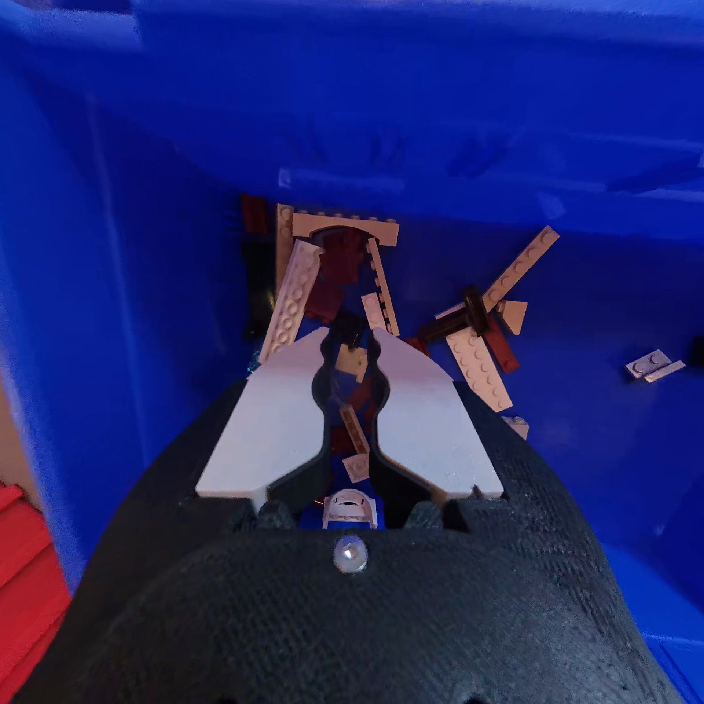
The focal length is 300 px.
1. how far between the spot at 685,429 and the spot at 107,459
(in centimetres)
About 26.4 cm
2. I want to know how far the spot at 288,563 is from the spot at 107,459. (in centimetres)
About 7.0 cm
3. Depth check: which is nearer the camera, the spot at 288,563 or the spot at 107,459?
The spot at 288,563
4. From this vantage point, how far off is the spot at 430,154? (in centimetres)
About 7.7 cm
